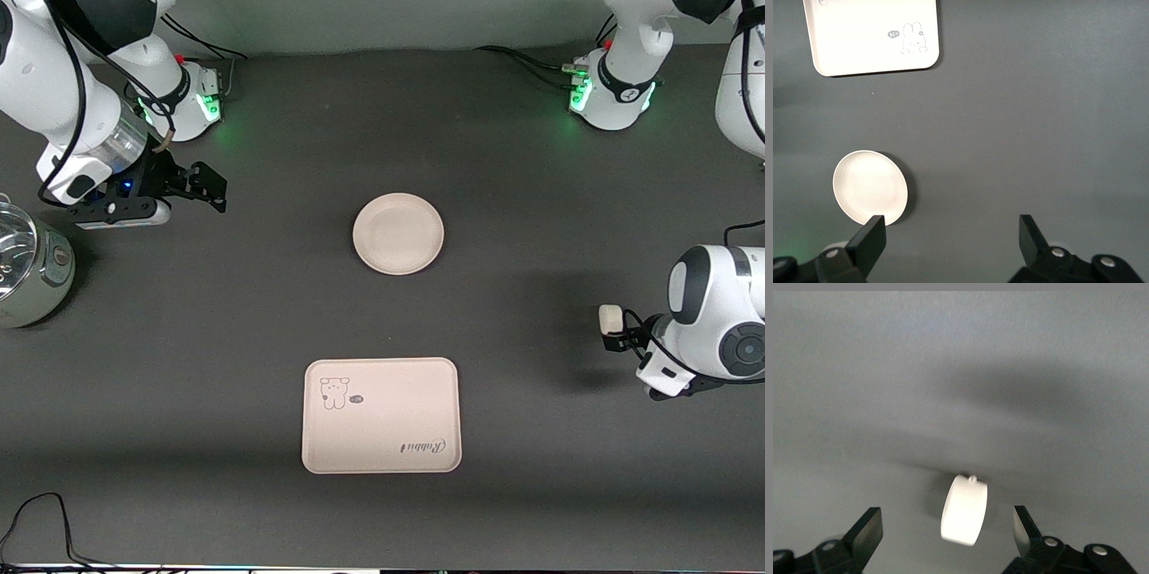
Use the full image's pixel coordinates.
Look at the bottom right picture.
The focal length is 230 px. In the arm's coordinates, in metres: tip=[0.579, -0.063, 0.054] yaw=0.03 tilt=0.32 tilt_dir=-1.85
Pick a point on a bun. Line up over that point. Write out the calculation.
Bun: pixel (964, 510)
Spot straight below the gripper: (956, 483)
Gap right in the image: about 0.008 m
Gap up in the image: about -0.017 m
Image right, in the arm's axes = (cos(yaw), sin(yaw)) = (cos(0.03), sin(0.03)) = (1.000, 0.030)
Image up, in the arm's axes = (-sin(yaw), cos(yaw)) = (-0.030, 1.000)
Move = gap right * image right + gap up * image up = 0.008 * (1.000, 0.030) + (-0.017) * (-0.030, 1.000) = (0.009, -0.017) m
Goal = tip + move = (0.579, -0.063) + (0.009, -0.017) = (0.588, -0.080) m
Distance to move = sqrt(0.009^2 + (-0.017)^2) = 0.019 m
Lined up already (within 0.02 m)? 0.019 < 0.02, so yes
